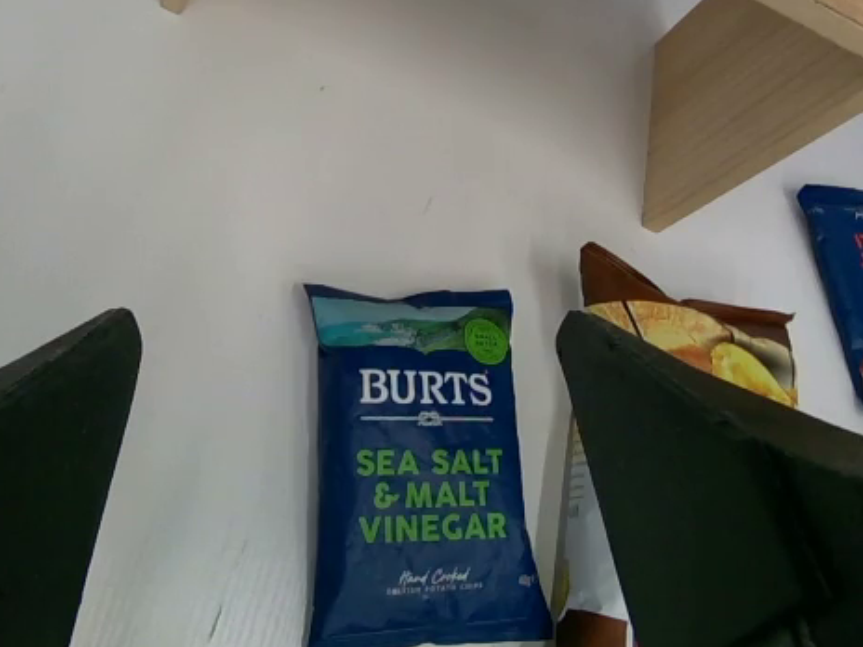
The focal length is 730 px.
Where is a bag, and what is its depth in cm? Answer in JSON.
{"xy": [424, 558], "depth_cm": 37.2}
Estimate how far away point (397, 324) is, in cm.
41.4
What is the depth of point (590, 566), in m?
0.38
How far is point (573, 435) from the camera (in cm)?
44.6
